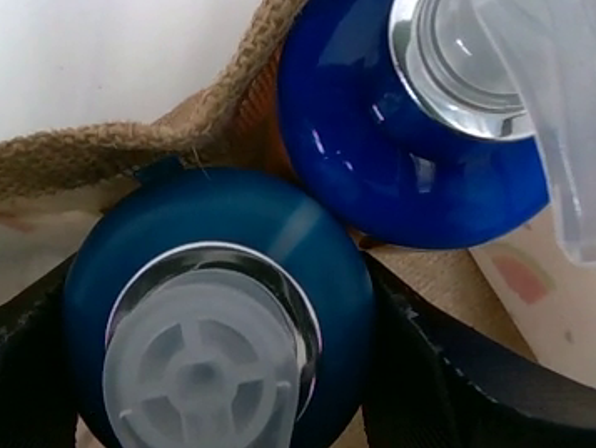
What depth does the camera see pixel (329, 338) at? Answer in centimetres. ~10.9 centimetres
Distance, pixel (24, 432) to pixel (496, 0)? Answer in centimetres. ~8.8 centimetres
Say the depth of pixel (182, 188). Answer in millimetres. ~110 millimetres
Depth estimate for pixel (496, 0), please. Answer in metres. ~0.074 metres
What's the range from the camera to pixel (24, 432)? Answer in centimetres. ~9.7 centimetres
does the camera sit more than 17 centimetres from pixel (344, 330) No
